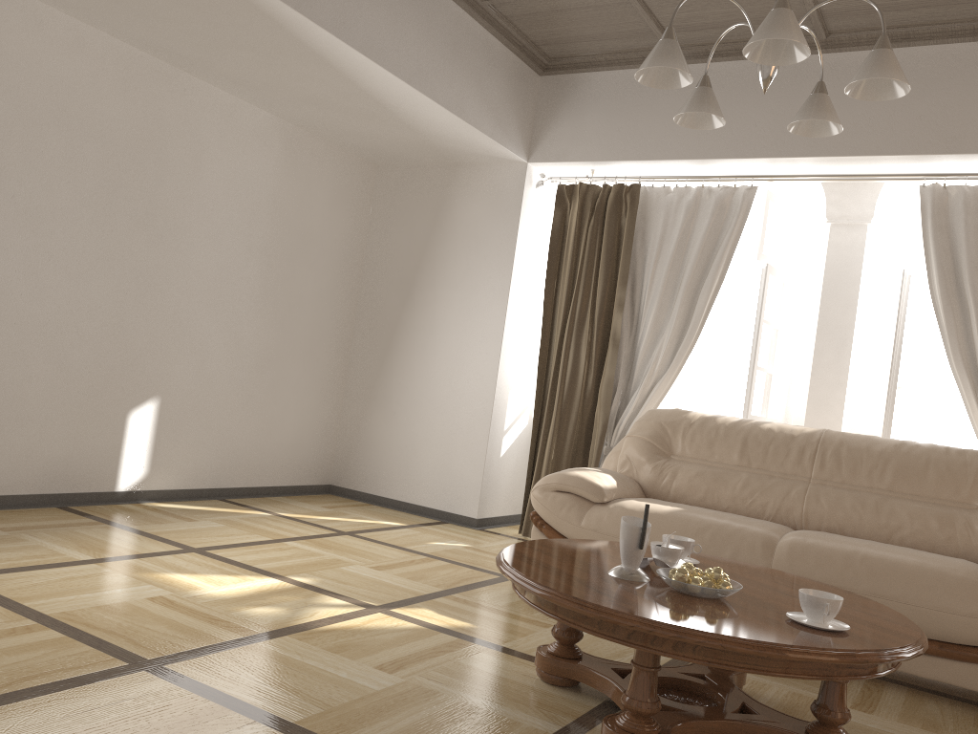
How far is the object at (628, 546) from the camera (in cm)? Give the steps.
Endpoints: (646, 503), (645, 582)
Physical size: about 22.0 cm
Apparent size = sqrt((646 - 645)^2 + (582 - 503)^2) = 79 px
Focal length: about 850 px
Distance = focal length * physical size / apparent size = 850 * 22.0 / 79 = 236.7 cm
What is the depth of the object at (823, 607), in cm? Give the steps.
Endpoints: (799, 600), (843, 600)
Physical size: about 10.9 cm
Apparent size = 843 - 799 = 44 px
Distance = focal length * physical size / apparent size = 850 * 10.9 / 44 = 210.6 cm
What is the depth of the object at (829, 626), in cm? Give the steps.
Endpoints: (786, 615), (850, 628)
Physical size: about 16.1 cm
Apparent size = sqrt((850 - 786)^2 + (628 - 615)^2) = 65 px
Distance = focal length * physical size / apparent size = 850 * 16.1 / 65 = 210.5 cm
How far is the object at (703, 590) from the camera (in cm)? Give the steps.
Endpoints: (656, 571), (742, 588)
Physical size: about 23.6 cm
Apparent size = sqrt((742 - 656)^2 + (588 - 571)^2) = 88 px
Distance = focal length * physical size / apparent size = 850 * 23.6 / 88 = 228.0 cm
